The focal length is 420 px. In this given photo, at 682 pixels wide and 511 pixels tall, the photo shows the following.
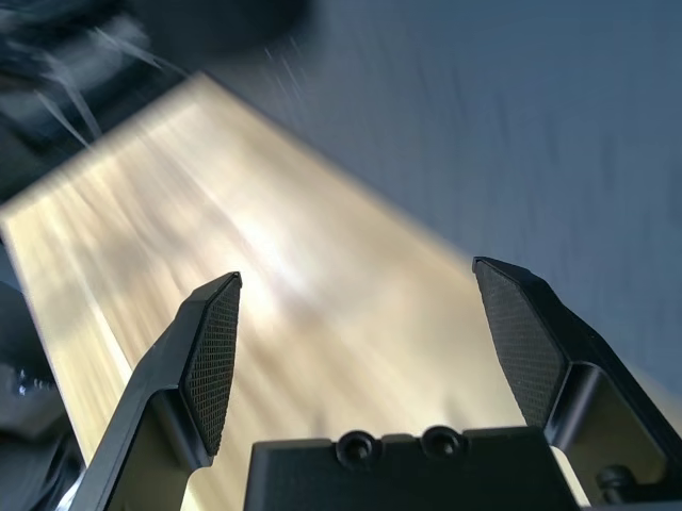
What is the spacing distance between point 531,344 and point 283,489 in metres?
0.065

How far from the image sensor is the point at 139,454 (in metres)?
0.072

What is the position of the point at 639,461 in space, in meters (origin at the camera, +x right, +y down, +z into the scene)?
(0.050, 0.034, 0.068)

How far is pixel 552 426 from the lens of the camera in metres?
0.088

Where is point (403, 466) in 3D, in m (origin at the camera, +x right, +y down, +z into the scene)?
(0.010, 0.031, 0.060)

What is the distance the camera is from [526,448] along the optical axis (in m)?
0.062

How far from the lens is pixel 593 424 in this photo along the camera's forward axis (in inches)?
3.16

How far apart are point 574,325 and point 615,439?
0.077 ft

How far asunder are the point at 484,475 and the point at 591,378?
0.036 metres

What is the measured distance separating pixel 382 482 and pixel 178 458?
0.167 feet

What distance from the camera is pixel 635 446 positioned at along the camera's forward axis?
6.9cm

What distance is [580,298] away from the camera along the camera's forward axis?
25.7cm

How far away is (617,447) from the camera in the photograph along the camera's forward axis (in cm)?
7.3

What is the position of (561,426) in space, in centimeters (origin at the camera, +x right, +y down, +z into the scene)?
(4.7, 3.6, 8.7)

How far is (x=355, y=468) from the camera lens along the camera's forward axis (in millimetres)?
60

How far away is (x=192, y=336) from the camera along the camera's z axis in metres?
0.094
